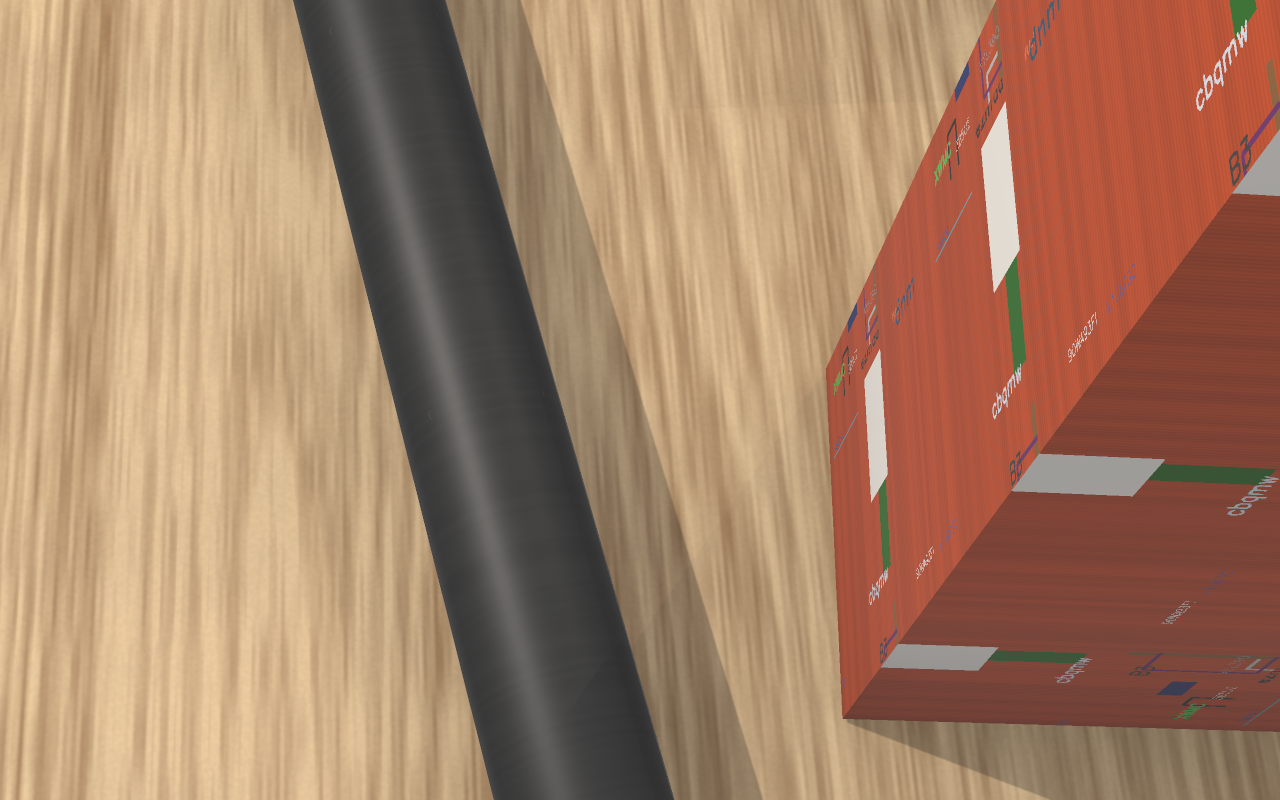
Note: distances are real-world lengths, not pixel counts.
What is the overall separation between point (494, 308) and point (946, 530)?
85 millimetres

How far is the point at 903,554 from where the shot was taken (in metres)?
0.279

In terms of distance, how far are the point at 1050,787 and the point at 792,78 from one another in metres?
0.132

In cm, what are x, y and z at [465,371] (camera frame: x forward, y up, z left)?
(30.3, 0.4, 2.6)

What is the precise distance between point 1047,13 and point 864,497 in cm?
9.9

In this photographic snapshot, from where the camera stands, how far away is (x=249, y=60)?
351 mm

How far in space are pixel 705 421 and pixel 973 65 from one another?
95mm

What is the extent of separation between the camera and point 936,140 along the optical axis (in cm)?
27.1

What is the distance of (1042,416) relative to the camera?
220mm

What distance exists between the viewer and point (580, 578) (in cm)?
29.3

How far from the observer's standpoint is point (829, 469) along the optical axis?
33.1 cm

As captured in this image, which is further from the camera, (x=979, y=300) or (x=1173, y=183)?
(x=979, y=300)

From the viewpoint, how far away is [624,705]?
0.939ft

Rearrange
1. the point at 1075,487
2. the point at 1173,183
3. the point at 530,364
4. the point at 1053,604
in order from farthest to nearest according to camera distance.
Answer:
1. the point at 530,364
2. the point at 1053,604
3. the point at 1075,487
4. the point at 1173,183

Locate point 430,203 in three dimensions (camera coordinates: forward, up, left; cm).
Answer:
(31.4, 3.0, 3.2)

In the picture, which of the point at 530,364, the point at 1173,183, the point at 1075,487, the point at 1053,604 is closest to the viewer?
the point at 1173,183

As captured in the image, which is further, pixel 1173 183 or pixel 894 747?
pixel 894 747

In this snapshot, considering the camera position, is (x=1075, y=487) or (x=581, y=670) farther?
(x=581, y=670)

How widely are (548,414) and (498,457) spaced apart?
0.47 inches

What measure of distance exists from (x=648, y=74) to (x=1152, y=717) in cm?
13.9

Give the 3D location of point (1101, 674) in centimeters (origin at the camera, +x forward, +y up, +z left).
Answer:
(29.3, -3.9, -6.6)

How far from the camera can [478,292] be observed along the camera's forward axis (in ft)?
1.012

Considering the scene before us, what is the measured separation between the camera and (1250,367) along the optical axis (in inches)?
7.94
